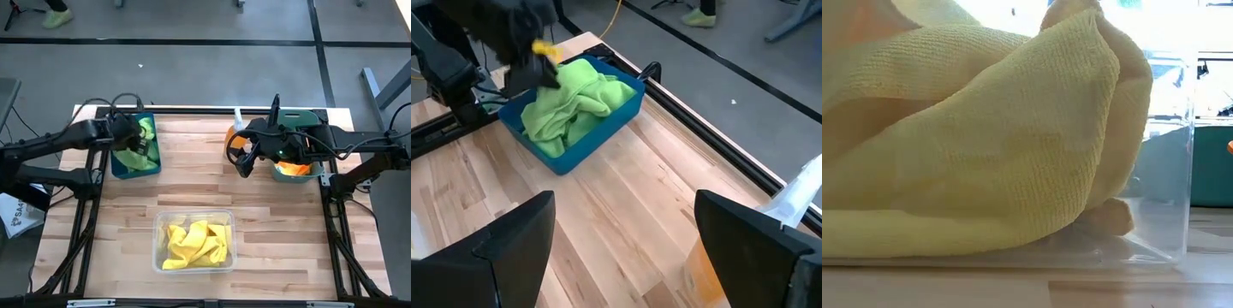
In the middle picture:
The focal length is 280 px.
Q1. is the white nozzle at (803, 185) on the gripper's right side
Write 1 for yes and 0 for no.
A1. 1

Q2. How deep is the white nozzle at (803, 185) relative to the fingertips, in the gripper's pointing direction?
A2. It's 8.8 centimetres.

